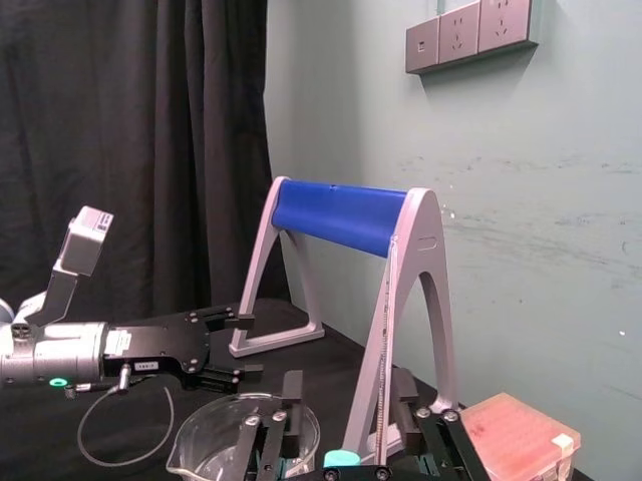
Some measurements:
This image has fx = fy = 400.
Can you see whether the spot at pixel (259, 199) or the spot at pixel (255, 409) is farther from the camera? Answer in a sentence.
That would be the spot at pixel (259, 199).
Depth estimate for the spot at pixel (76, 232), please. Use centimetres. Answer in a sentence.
That's 29.2 centimetres.
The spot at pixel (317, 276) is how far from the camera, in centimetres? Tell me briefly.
Maybe 126.6 centimetres.
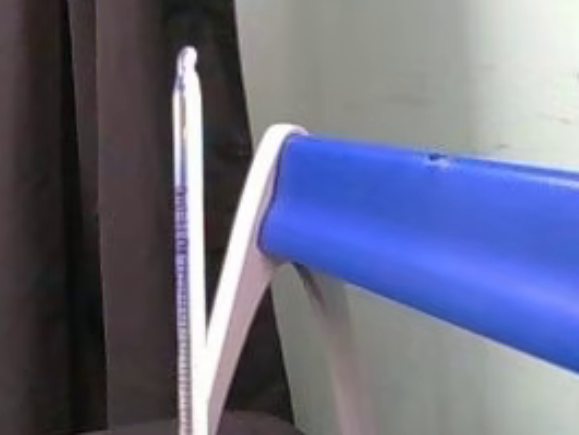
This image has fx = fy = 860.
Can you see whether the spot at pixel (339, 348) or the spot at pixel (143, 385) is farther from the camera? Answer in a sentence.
That would be the spot at pixel (143, 385).
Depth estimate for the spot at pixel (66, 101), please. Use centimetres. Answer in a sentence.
That's 99.8 centimetres.
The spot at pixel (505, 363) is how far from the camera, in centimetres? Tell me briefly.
Maybe 93.6 centimetres.
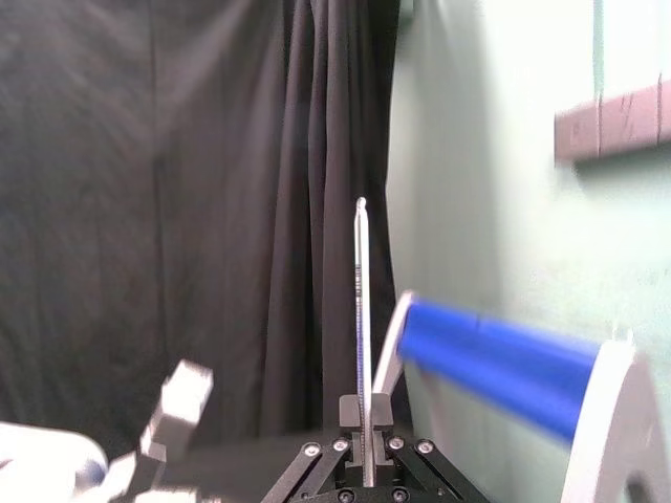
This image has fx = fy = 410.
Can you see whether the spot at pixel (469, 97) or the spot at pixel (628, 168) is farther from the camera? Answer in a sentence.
That would be the spot at pixel (469, 97).
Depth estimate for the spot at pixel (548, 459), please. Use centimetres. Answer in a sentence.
That's 79.4 centimetres.
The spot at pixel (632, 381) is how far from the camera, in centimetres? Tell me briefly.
Maybe 25.9 centimetres.
